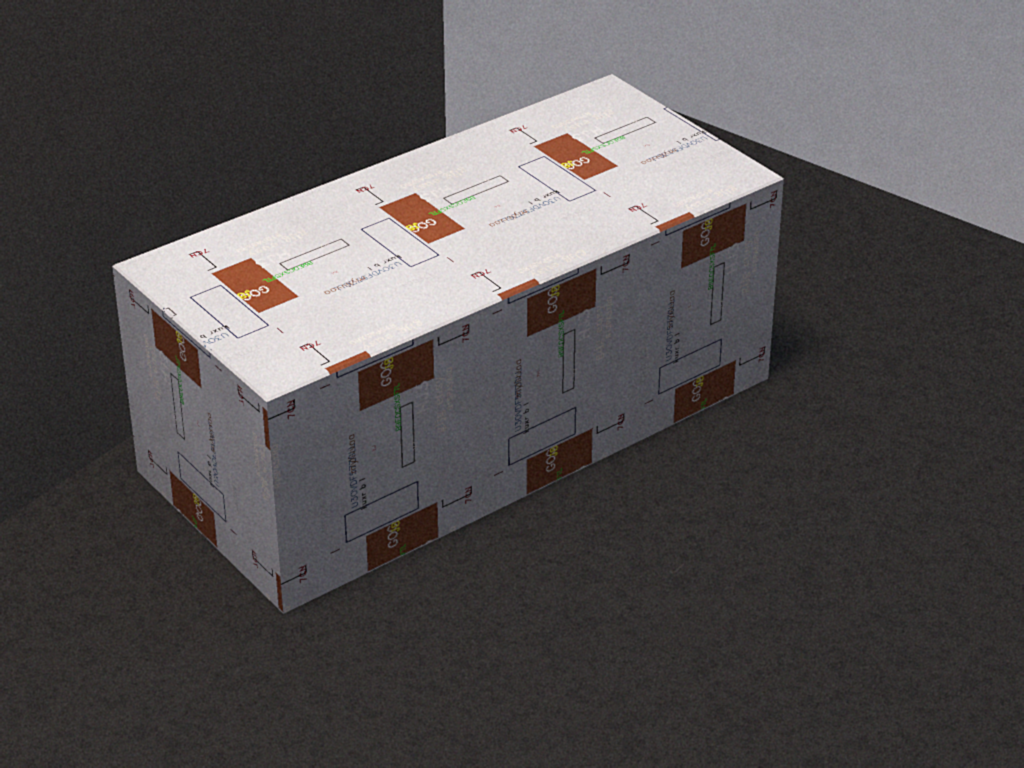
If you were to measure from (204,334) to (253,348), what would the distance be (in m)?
0.019

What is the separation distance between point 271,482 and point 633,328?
158mm

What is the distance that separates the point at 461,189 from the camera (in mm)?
879

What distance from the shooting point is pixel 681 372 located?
90.4 cm

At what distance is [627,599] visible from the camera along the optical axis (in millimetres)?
836

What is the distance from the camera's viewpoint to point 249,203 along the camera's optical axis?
113.5 centimetres

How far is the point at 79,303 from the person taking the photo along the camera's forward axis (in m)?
1.064

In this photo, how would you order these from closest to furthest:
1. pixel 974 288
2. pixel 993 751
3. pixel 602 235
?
pixel 993 751, pixel 602 235, pixel 974 288

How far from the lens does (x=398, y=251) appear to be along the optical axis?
84.5cm

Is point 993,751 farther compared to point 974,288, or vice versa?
point 974,288

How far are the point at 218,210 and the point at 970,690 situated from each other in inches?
18.65

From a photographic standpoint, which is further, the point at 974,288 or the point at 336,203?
the point at 974,288

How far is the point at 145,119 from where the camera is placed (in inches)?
41.46

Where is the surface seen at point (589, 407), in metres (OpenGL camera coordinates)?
(0.029, -0.009, -0.880)

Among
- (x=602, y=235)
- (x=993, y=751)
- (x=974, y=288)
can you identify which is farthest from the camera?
(x=974, y=288)

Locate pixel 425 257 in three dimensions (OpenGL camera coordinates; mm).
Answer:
(-31, 45, -842)

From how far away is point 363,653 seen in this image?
2.669ft

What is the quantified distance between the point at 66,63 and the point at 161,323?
22.3 centimetres

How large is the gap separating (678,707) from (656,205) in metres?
0.192

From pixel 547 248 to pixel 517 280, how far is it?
2.3 cm

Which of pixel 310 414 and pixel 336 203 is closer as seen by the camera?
pixel 310 414

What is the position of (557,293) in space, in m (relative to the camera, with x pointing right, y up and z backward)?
(0.016, 0.032, -0.837)

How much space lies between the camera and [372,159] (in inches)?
47.27
